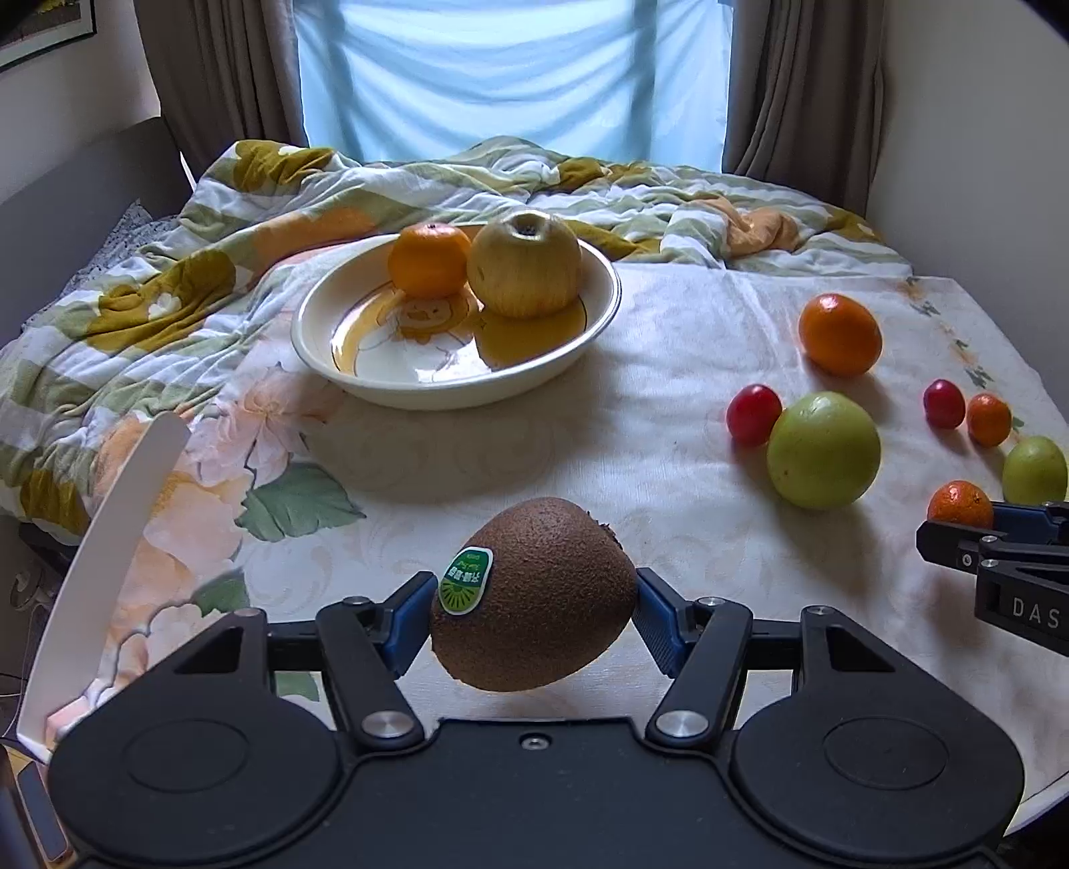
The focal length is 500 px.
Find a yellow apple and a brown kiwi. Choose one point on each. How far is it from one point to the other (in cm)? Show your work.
Yellow apple: pixel (525, 257), depth ≈ 25.9 cm
Brown kiwi: pixel (558, 599), depth ≈ 11.7 cm
Offset in the image plane ≈ 14.8 cm
Depth offset = 25.9 − 11.7 = 14.2 cm
Distance = √(offset in the image plane² + depth offset²) = √(14.8² + 14.2²) = 20.5 cm
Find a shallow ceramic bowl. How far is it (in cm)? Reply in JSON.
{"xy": [361, 276], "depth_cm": 31.7}
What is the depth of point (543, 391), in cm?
25.9
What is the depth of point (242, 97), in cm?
92.3
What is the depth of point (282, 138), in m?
1.08
